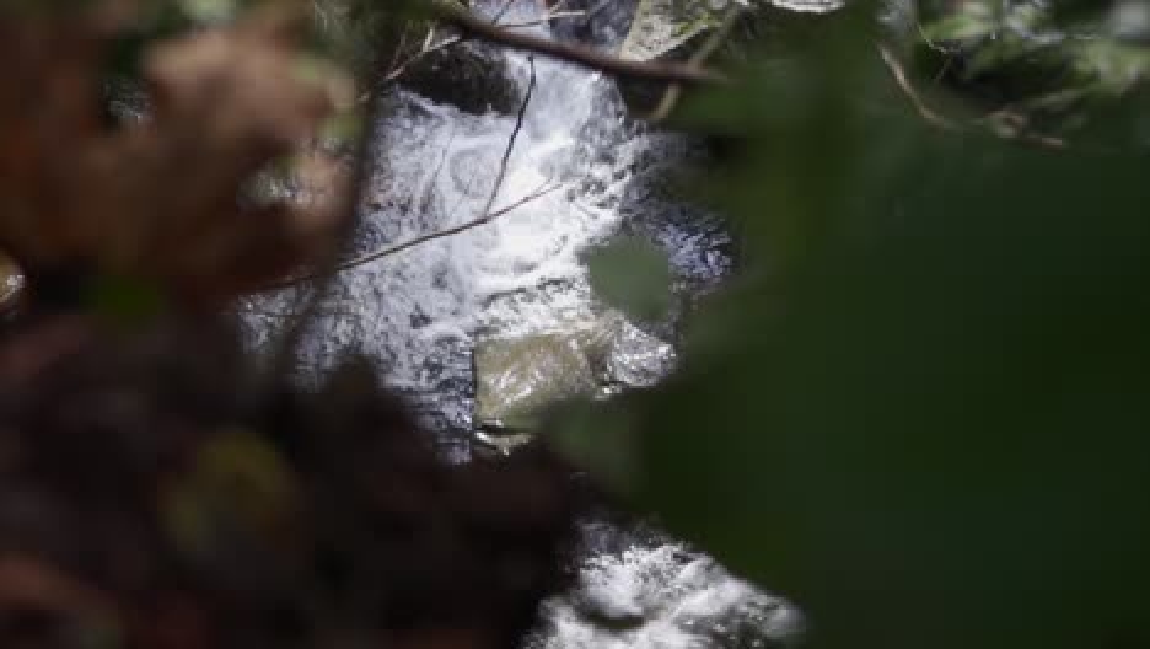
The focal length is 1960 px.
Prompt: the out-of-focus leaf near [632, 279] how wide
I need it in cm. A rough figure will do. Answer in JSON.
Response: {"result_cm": 5}

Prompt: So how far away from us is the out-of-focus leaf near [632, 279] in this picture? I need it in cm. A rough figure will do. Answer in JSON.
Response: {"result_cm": 123}

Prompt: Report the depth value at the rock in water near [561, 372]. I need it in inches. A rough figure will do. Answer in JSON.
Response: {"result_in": 128}

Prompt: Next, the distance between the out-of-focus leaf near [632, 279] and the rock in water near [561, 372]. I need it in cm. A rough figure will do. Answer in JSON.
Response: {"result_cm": 202}

